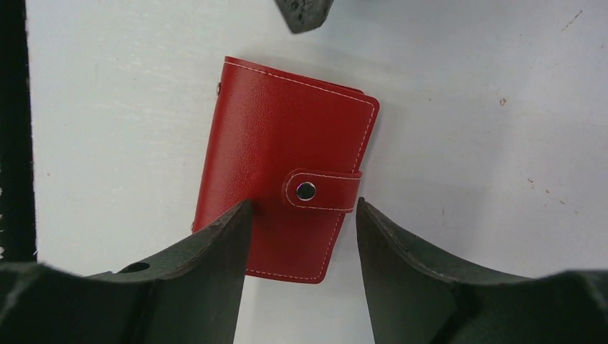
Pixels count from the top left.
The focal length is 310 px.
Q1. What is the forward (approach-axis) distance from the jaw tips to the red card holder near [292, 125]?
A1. Roughly 0.027 meters ahead of the tips.

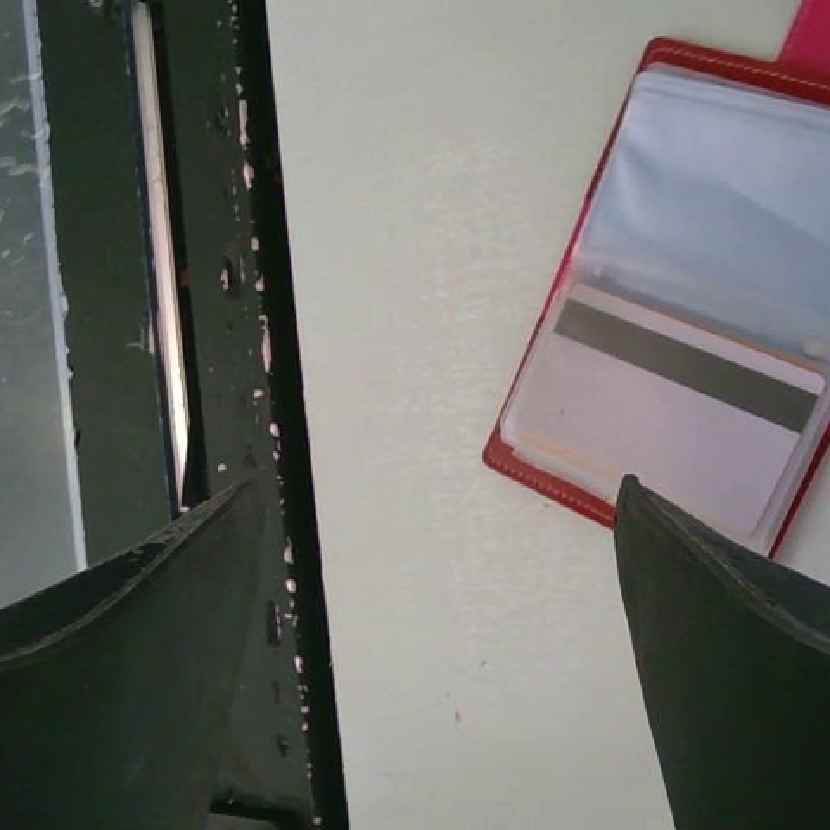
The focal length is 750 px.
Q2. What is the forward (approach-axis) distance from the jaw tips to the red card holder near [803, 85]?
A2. Roughly 0.147 meters ahead of the tips.

